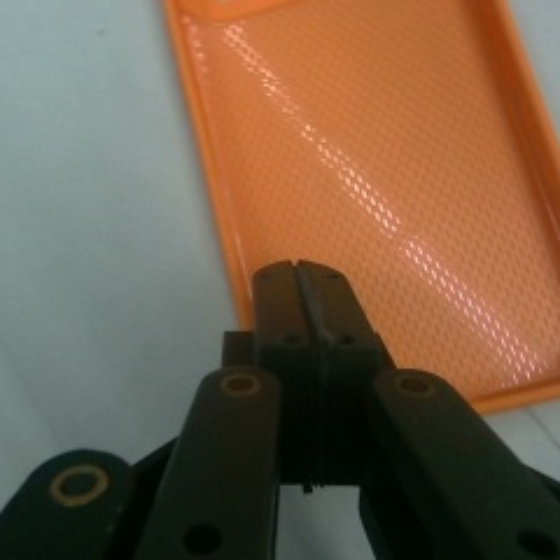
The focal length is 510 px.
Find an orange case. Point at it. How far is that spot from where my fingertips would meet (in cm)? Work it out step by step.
Where the fingertips would meet: at (288, 309), depth ≈ 11.2 cm
Orange case: at (386, 162), depth ≈ 12.1 cm
Ahead = object depth - fingertip depth = 12.1 - 11.2 = 0.9 cm
Right of the fingertips ≈ 2.4 cm
Down from the fingertips ≈ -3.4 cm
Straight-line distance = √(ahead² + right² + down²) = √(0.9² + 2.4² + (-3.4)²) = 4.3 cm
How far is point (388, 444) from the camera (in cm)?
6.5
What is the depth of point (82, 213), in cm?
13.1
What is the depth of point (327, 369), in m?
0.076
